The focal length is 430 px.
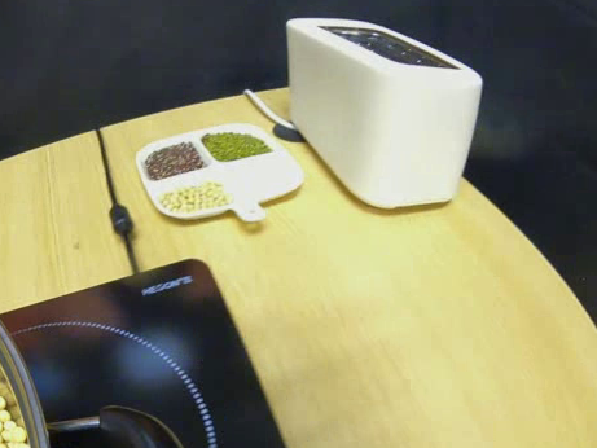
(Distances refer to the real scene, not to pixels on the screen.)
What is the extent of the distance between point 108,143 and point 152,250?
263 millimetres

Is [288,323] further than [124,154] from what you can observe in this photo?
No

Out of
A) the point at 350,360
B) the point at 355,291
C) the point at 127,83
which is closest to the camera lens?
the point at 350,360

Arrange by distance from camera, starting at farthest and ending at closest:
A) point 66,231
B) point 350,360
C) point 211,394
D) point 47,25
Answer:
1. point 47,25
2. point 66,231
3. point 350,360
4. point 211,394

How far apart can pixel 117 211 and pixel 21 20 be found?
0.379 meters

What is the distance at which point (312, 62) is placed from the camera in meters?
0.410

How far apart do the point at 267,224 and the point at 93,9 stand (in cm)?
42.7

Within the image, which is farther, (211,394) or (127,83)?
(127,83)

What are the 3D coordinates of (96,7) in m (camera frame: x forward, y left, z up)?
(0.494, 0.222, 0.363)

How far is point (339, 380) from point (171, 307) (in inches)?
4.74

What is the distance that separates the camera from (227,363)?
215mm

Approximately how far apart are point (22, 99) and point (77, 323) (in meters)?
0.478

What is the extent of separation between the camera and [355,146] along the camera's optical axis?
376mm

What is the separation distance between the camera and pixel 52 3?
456mm

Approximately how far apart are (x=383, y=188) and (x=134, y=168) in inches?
10.91

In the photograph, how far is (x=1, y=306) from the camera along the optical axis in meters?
0.292

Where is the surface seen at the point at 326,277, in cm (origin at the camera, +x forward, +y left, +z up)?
(33.2, -2.2, -4.5)

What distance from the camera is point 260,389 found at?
205 millimetres

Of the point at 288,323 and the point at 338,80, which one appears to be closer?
the point at 288,323

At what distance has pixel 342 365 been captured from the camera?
0.269 metres

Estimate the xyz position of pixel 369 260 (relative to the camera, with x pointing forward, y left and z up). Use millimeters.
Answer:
(350, -59, -30)

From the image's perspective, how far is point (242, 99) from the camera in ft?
2.063

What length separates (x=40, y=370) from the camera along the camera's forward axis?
0.645 ft
